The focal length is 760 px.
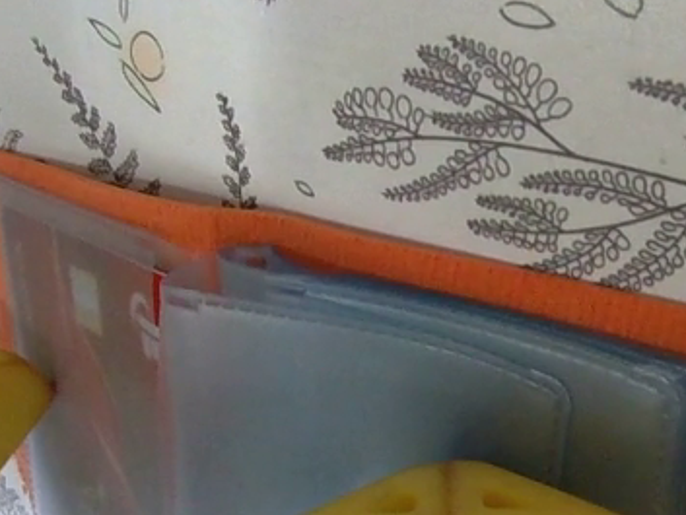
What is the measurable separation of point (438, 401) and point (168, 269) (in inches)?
1.82

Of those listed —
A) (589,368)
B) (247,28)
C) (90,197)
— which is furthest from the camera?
(90,197)

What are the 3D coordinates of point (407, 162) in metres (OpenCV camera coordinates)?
(0.008, -0.012, 0.092)

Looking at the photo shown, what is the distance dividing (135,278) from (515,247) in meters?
0.062

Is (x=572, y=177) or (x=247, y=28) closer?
(x=572, y=177)

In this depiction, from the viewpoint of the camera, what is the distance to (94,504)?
15.4 cm

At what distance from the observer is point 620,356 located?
78mm

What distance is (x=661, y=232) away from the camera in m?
0.075

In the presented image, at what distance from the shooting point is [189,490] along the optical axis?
12.1 centimetres

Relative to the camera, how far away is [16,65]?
0.137 m

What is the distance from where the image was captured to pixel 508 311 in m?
0.088

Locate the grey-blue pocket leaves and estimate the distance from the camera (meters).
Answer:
[395,397], 0.093 meters

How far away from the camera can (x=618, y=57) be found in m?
0.072

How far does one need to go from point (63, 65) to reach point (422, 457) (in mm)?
86

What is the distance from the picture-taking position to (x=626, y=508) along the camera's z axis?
0.263 feet

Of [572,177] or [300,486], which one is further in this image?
[300,486]

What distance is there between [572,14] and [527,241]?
26 millimetres

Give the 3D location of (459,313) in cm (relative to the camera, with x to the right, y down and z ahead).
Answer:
(1.4, 0.7, 8.8)
